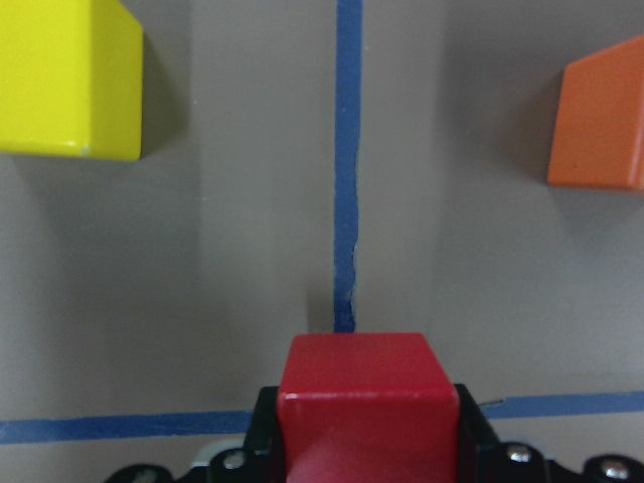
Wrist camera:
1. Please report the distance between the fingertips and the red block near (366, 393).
3.5 cm
